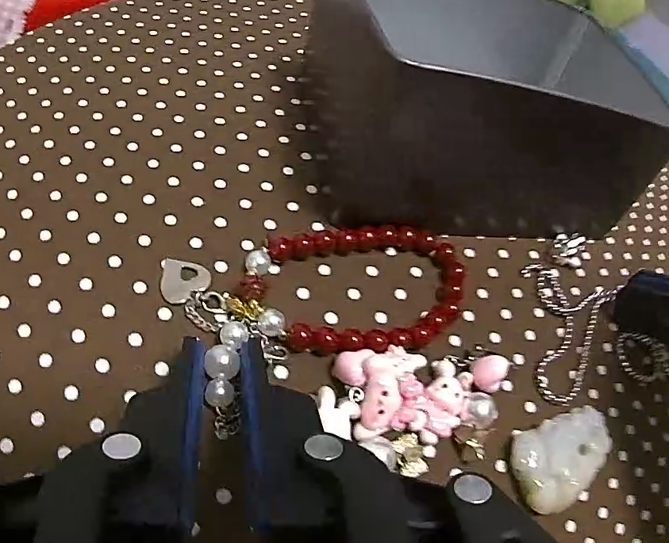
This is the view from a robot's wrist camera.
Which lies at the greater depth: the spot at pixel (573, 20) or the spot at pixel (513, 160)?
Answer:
the spot at pixel (573, 20)
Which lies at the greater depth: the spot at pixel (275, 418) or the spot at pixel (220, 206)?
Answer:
the spot at pixel (220, 206)
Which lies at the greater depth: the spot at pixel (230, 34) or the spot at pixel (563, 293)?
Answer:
the spot at pixel (230, 34)
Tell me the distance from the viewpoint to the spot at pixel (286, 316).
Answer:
138 mm
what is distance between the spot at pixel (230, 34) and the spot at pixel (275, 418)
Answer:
190 mm
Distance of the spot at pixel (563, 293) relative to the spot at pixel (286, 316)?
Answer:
109 mm
